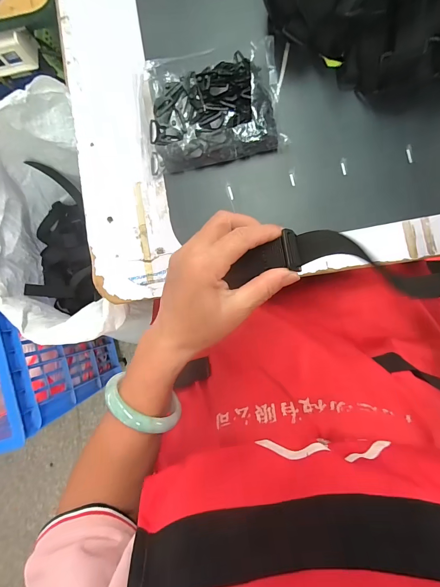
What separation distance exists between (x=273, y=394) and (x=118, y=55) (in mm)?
478

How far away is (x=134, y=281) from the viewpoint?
0.395 m

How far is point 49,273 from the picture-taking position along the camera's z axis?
65.9 centimetres

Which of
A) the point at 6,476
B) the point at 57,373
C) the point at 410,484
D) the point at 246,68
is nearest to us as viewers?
the point at 410,484

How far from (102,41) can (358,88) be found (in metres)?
0.344

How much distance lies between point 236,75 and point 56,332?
446 millimetres

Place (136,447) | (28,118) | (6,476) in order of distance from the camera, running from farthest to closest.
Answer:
(6,476), (28,118), (136,447)

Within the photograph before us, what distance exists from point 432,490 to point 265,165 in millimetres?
354

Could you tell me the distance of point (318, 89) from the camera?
0.382 metres

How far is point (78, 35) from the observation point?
1.366ft

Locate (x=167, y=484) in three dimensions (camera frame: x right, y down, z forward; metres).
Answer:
(-0.038, 0.140, 0.224)

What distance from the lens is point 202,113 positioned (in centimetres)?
39.2

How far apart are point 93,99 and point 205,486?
47.2 centimetres

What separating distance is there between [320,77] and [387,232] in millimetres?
211

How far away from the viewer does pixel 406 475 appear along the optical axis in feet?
0.609

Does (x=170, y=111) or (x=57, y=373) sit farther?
(x=57, y=373)

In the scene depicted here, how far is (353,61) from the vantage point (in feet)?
1.175

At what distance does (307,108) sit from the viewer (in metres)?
0.380

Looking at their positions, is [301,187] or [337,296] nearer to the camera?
[301,187]

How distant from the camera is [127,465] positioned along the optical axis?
0.271 meters

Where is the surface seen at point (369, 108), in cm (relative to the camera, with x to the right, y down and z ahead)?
(18.4, -22.7, 37.5)

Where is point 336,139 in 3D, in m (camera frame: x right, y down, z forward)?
(0.144, -0.191, 0.377)

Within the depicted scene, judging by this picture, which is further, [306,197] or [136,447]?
[306,197]
